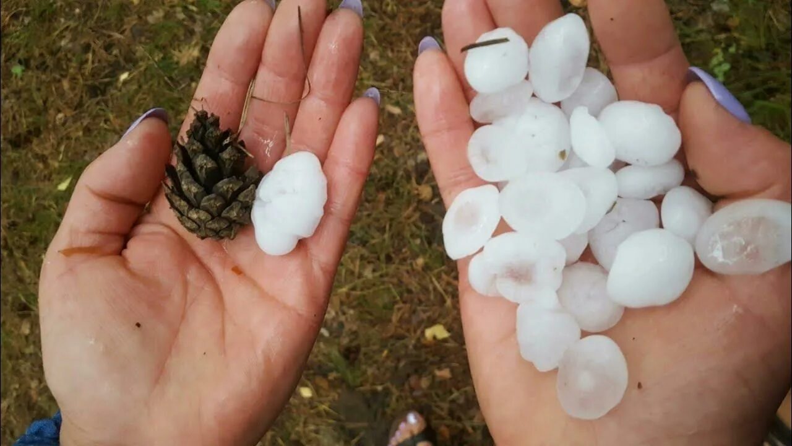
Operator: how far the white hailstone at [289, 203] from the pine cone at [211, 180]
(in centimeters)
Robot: 2.7 cm
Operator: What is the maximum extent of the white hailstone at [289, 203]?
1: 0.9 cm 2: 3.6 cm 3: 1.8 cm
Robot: 2
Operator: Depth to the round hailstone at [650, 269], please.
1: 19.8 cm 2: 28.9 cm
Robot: 2
